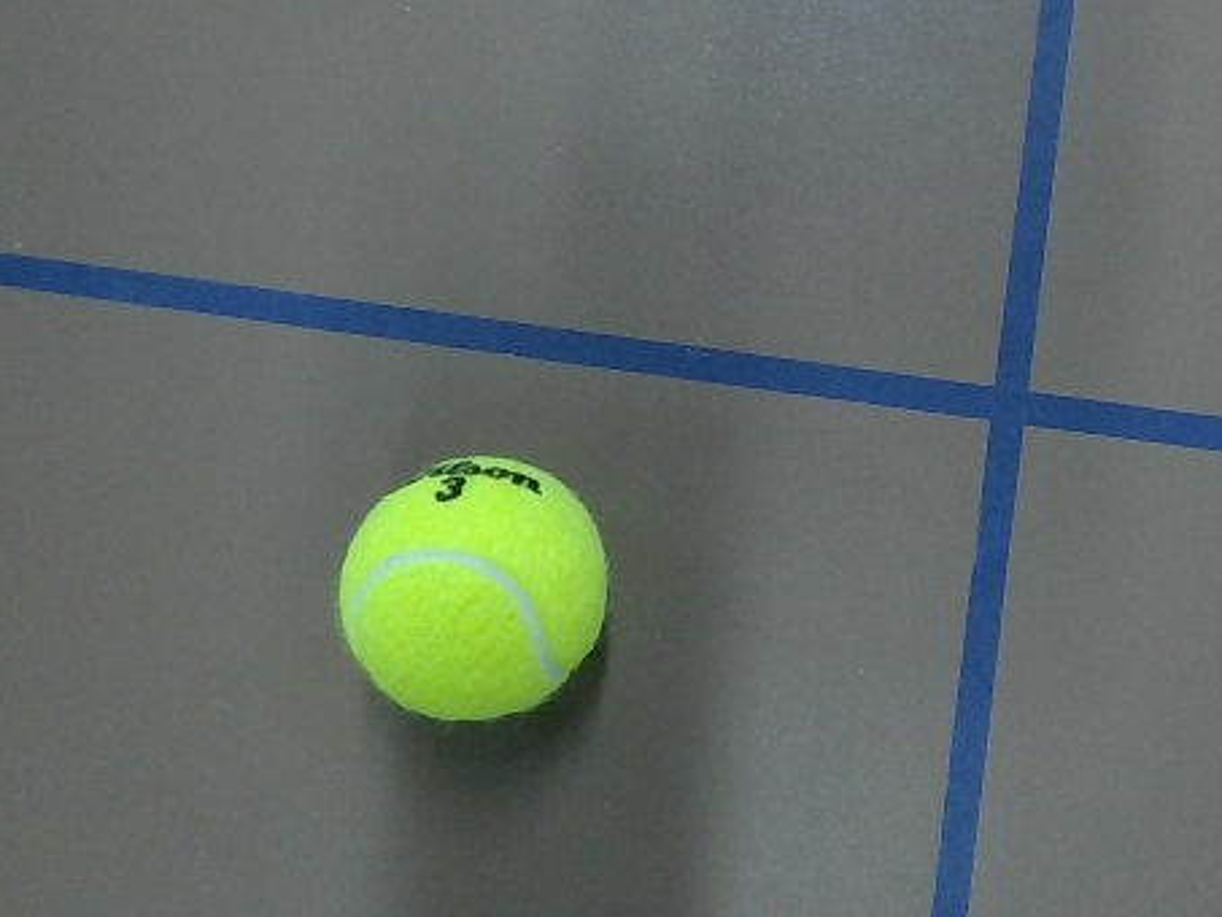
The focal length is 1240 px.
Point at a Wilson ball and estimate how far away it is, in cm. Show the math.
Pixel: (476, 589)
Opposite edges: (338, 589), (608, 589)
Size in pixels = 608 - 338 = 270 px
Actual size: about 6.8 cm
Distance from the camera = focal length * actual size / size in pixels = 1240 * 6.8 / 270 = 31.2 cm
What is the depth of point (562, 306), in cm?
37.6
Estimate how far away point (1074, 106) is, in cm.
38.0
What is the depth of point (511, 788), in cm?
36.1
